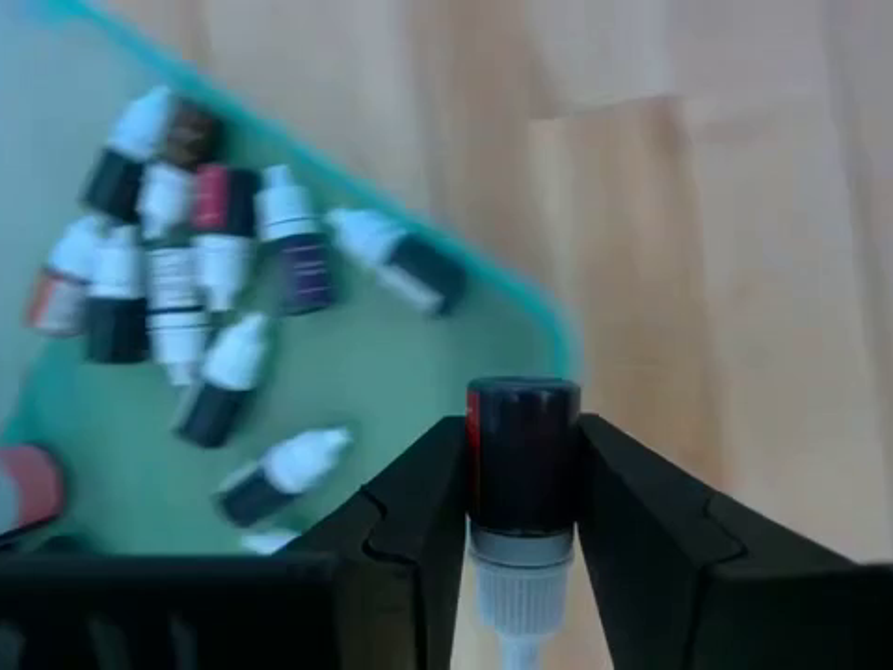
> Could you tell me how long the small dark bottle at [421, 276] is in the real world? Round it. Say it as you would aloud.
five centimetres
> Which is further off, the green tray or the small dark bottle at [421, 276]?
the green tray
